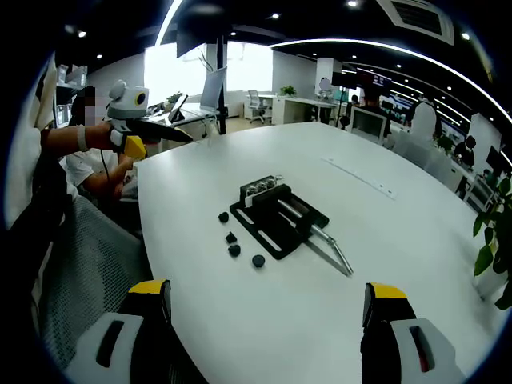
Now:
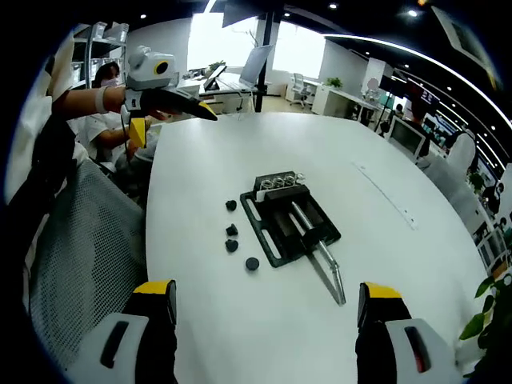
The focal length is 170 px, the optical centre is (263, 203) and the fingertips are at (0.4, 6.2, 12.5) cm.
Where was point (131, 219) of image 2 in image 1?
[131, 250]
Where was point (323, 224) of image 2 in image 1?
[310, 213]
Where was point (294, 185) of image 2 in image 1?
[276, 185]
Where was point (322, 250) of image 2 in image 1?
[316, 232]
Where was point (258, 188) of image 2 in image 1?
[244, 195]
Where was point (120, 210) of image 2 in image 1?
[119, 242]
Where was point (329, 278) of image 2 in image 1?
[331, 256]
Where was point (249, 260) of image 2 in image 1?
[254, 258]
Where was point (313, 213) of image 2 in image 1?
[298, 205]
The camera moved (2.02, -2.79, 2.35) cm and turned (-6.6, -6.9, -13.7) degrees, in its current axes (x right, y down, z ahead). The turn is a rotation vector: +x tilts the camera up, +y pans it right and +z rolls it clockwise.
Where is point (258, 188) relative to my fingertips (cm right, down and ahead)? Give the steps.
In image 1: (244, 195)
Lens distortion: small
Without the rotation = (244, 195) rotated by (6.6, 6.9, 13.7) degrees = (269, 174)
Disparity in y = 174 - 188 = -14 px
Pixels from centre = 174 - 203 = -29 px
Depth = (focal length · move down - pixels from centre · move ahead) / disparity = (170 · (-2.79) - (-29) · 2.35) / (-14) = (-474.3 - (-68.15)) / (-14) = -406.15 / (-14) = 29.0 cm
Right of the camera ≈ -1.0 cm
Down from the camera ≈ -2.6 cm
From the fingertips = (right, down, depth) - fingertips = (-1.0, -2.6, 29.0) - (0.4, 6.2, 12.5) = (-1.4, -8.8, 16.5) cm
Between the fingers? no
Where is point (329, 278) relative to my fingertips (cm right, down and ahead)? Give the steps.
In image 1: (331, 256)
Lens distortion: too large to triangulate
Depth by eye ≈ 22.6 cm
Right of the camera ≈ 9.9 cm
Down from the camera ≈ 11.2 cm
From the fingertips = (right, down, depth) - fingertips = (9.9, 11.2, 22.6) - (0.4, 6.2, 12.5) = (9.5, 5.0, 10.1) cm
Between the fingers? no
